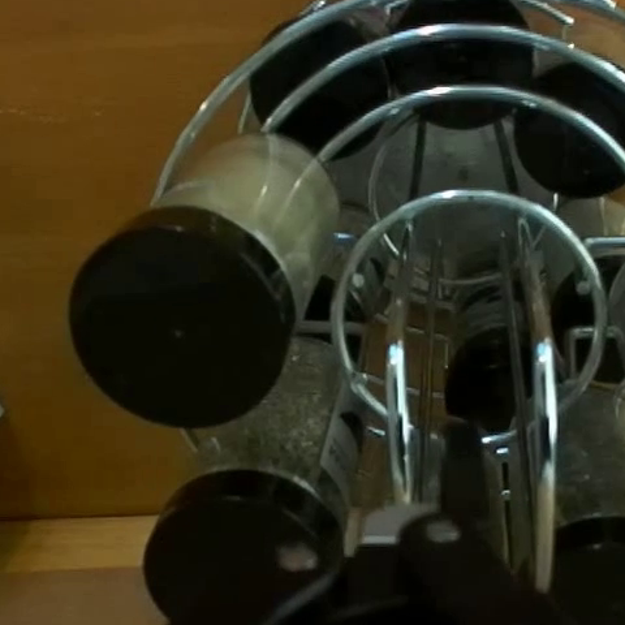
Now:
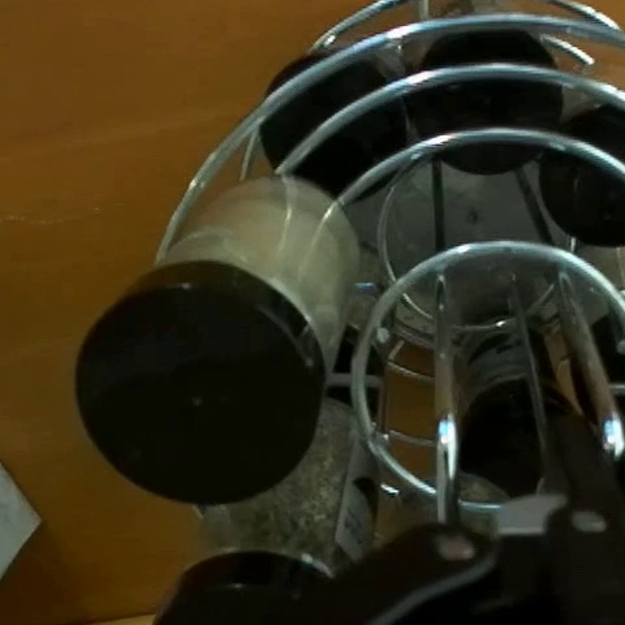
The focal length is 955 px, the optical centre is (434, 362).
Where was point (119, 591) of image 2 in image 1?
[74, 492]
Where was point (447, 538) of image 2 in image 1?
on the gripper
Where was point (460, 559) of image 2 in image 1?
on the gripper
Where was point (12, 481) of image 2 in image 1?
out of view
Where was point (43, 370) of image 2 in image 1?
[24, 264]
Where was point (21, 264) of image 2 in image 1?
[15, 158]
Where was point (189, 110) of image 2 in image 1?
[199, 28]
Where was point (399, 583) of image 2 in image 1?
on the gripper
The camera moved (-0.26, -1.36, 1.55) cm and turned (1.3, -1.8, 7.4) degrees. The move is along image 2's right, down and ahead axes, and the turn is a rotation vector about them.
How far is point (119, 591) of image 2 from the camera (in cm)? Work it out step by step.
Match in image 1: (74, 492)
Lens distortion: small
Without the rotation = (74, 492) rotated by (-1.3, 1.8, -7.4) degrees = (127, 556)
Parallax in y = 556 - 591 = -35 px
Pixels from centre = 556 - 362 = 194 px
Depth = (focal length * move down - pixels from centre * move ahead) / parallax = (955 * (-1.36) - 194 * 1.55) / (-35) = (-1298.8 - 300.7) / (-35) = -1599.5 / (-35) = 45.7 cm
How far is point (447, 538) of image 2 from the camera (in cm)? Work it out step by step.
Match in image 1: it moves with the camera, so can't triangulate
Depth by eye ≈ 12.0 cm
